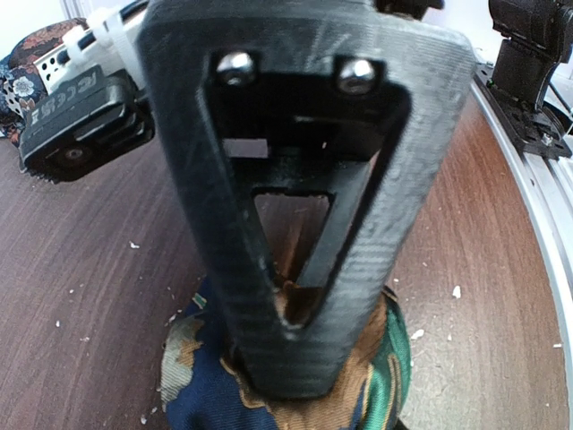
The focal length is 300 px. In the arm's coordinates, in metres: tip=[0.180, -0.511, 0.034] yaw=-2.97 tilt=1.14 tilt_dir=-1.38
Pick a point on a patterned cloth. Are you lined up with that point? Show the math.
Patterned cloth: at (208, 394)
Where the gripper would land if it went straight down: (297, 380)
Offset right in the picture ≈ -0.017 m
Offset up in the picture ≈ -0.013 m
Picture right, in the arm's axes = (cos(yaw), sin(yaw)) = (cos(-2.97), sin(-2.97)) = (-0.985, -0.171)
Picture up, in the arm's axes = (-sin(yaw), cos(yaw)) = (0.171, -0.985)
Move = offset right · picture right + offset up · picture up = -0.017 · (-0.985, -0.171) + (-0.013) · (0.171, -0.985) = (0.015, 0.016) m
New position = tip + move = (0.180, -0.511) + (0.015, 0.016) = (0.195, -0.495) m
Distance to move = √(0.015² + 0.016²) = 0.022 m
Lined up (within 0.02 m)? 0.022 ≥ 0.02, so no
